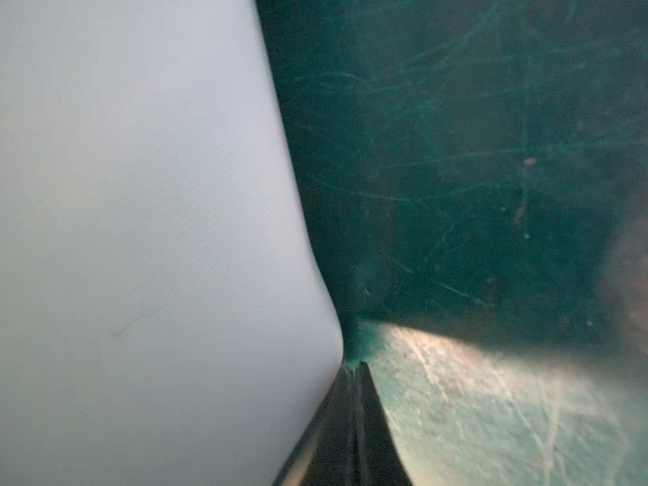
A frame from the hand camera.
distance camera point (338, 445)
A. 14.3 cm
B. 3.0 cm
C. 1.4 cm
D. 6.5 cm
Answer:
D
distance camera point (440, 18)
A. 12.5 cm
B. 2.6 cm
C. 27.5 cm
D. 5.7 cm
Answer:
D
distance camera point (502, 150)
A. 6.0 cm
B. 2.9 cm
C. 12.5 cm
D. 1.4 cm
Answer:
A
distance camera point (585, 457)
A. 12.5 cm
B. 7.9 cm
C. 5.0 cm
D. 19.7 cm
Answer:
B
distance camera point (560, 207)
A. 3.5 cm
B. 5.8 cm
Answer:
B
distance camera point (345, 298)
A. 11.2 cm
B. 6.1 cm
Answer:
A
